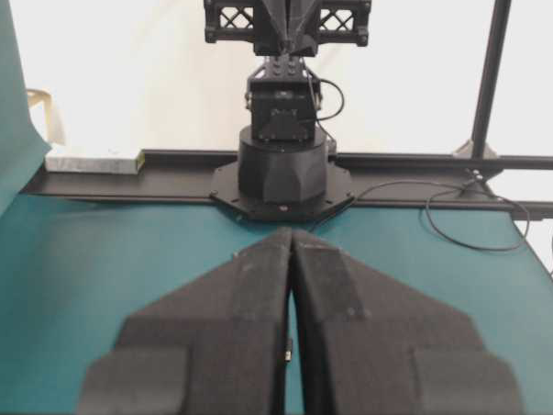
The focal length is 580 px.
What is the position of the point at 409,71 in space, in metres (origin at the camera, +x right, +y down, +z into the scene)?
(0.255, -0.262, 1.127)

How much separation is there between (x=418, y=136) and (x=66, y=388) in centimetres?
89.1

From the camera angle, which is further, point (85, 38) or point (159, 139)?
point (159, 139)

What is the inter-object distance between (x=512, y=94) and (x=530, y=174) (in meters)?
0.195

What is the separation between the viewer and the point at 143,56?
1137 mm

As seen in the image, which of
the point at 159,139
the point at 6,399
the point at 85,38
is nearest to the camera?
the point at 6,399

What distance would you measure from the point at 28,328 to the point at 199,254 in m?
0.205

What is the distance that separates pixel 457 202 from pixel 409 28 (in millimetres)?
427

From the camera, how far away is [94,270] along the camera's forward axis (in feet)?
2.170

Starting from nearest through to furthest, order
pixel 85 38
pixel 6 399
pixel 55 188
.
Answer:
pixel 6 399, pixel 55 188, pixel 85 38

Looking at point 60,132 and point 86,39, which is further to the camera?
point 60,132

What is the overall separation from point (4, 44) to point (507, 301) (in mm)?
711

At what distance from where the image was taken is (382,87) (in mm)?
1146

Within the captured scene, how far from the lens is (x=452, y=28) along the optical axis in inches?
42.71

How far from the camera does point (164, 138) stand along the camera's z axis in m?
1.221

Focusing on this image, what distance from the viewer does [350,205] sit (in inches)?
31.44

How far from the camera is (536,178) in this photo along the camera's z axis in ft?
3.314

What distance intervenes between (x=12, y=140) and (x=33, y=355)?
1.295 ft

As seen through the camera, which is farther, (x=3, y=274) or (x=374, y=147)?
(x=374, y=147)

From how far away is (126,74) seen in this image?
115.7 centimetres

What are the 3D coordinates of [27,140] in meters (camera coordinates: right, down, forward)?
(-0.373, -0.100, 0.869)

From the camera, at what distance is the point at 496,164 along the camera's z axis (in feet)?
3.056

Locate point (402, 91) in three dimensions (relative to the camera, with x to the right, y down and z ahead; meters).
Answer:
(0.246, -0.227, 1.148)
